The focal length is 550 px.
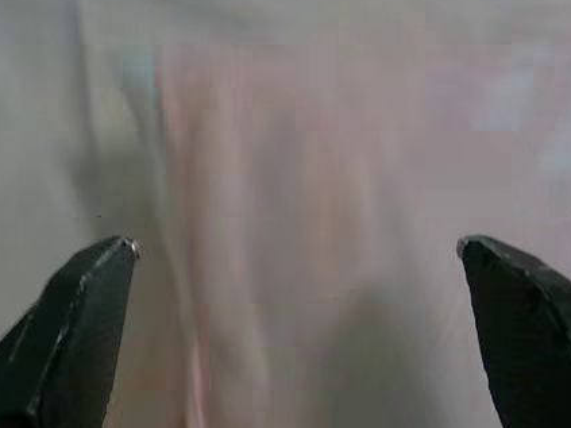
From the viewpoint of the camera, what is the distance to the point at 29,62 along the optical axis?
14.52 inches

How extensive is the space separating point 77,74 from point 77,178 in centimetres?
9.2

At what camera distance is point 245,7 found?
1.279 feet

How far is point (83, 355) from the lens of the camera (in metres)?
0.080

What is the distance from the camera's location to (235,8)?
1.278 ft

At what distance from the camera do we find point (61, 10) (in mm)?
400

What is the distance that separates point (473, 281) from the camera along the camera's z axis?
11.1 cm

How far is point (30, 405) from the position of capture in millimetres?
66

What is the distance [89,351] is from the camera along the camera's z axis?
3.25 inches

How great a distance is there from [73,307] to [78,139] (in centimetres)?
27.3

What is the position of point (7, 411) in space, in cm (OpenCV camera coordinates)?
(-3.4, 2.4, 6.5)

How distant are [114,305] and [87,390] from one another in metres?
0.017

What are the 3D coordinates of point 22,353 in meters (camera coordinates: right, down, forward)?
(-0.035, 0.018, 0.071)

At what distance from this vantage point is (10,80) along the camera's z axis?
360 mm

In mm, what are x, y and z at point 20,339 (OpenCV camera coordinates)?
(-36, 17, 73)
